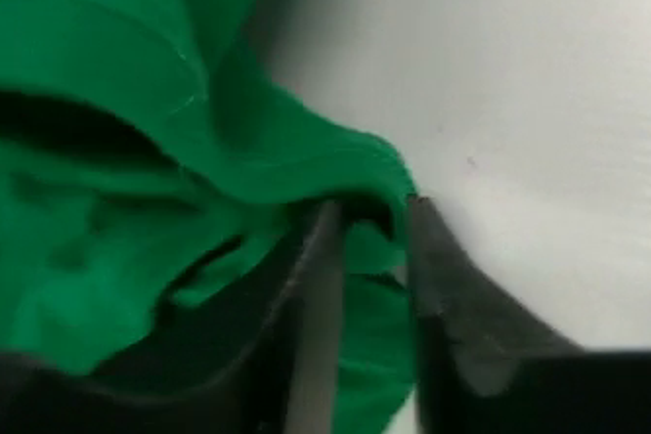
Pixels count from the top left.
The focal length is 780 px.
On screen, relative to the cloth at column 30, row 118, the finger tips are lower.
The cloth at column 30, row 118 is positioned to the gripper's left.
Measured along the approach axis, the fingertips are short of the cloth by 0.067 m.
